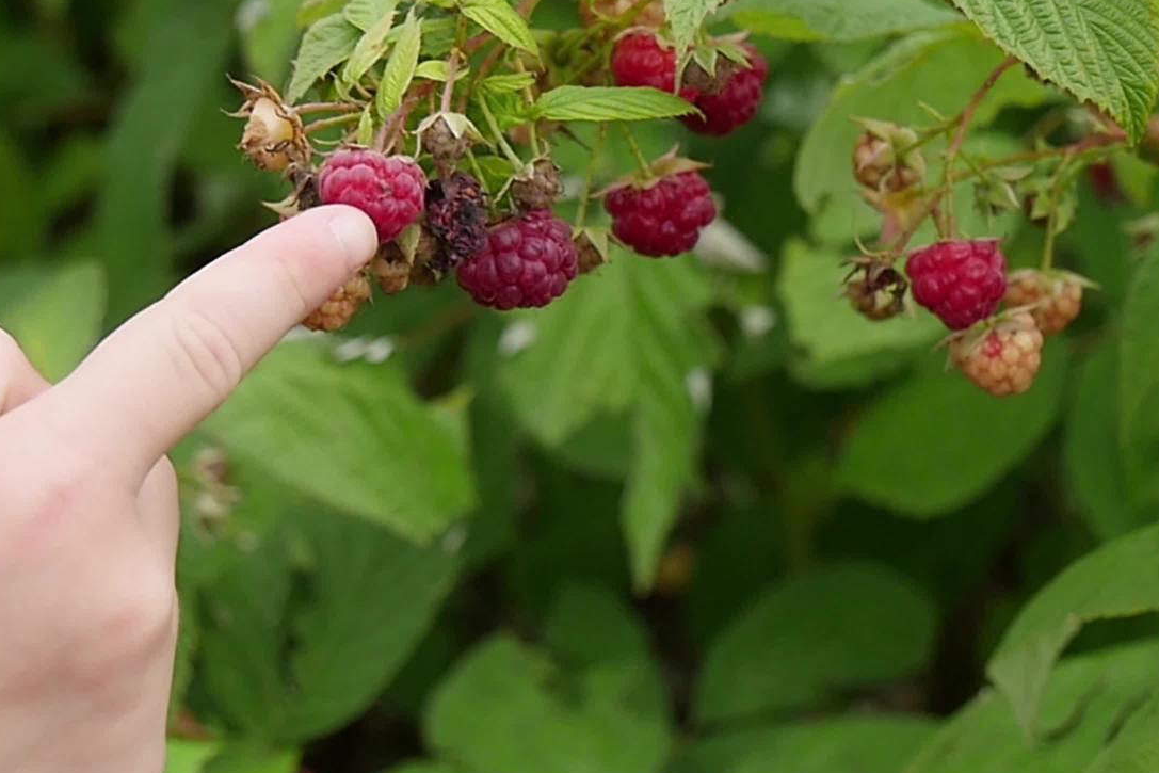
Query: The spot at [62, 581]: more than 20 cm from the lens or not? True or false?
Result: true
Query: the depth at the ripe red raspberry seen at [520, 262]?
Result: 39.2 cm
Query: Along the viewing direction, how far away is the spot at [103, 586]?
Result: 35.8 cm
Query: What's the distance to the spot at [168, 398] from the camera position?
Result: 35.9 cm
Query: What is the distance between the camera and the spot at [107, 543]?
Result: 35.7 cm
Query: What's the 3D distance the ripe red raspberry seen at [520, 262] to the spot at [62, 581]?
Result: 8.4 cm
Query: I need the actual distance from the spot at [103, 586] to the spot at [168, 398], not the on-screen one.
Result: 2.7 cm
